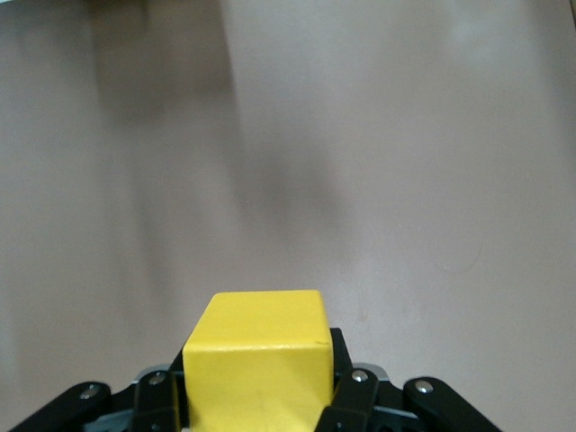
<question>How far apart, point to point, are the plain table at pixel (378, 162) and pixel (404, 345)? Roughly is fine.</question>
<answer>204 mm</answer>
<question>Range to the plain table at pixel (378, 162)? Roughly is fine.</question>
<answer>390 mm</answer>
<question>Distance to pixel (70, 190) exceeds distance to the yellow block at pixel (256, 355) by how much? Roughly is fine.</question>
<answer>313 mm</answer>
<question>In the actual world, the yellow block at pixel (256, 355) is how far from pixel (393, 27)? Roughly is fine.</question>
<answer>403 mm</answer>
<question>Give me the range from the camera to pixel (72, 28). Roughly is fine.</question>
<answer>432 mm</answer>
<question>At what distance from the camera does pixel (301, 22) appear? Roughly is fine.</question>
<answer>404 mm</answer>
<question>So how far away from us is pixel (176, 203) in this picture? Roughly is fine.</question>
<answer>412 mm</answer>
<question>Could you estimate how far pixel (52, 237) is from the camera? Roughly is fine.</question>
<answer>426 mm</answer>
